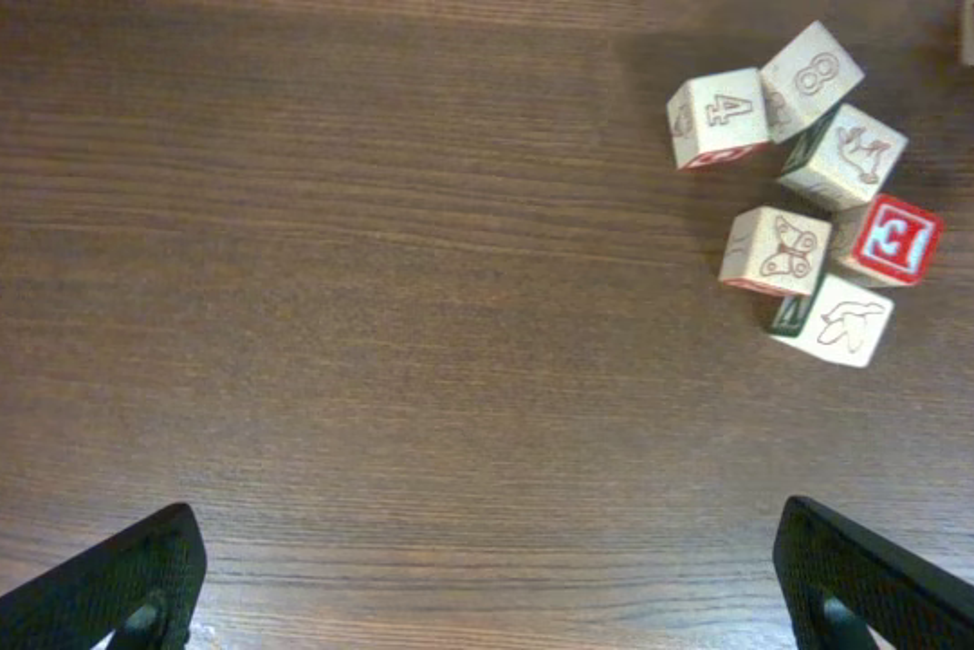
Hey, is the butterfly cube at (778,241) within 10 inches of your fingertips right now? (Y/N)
Y
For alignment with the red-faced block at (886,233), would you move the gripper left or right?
right
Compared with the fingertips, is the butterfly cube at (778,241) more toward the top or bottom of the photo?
top
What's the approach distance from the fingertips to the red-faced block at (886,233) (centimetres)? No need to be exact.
about 16 centimetres
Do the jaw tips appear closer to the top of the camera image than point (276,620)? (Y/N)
Y
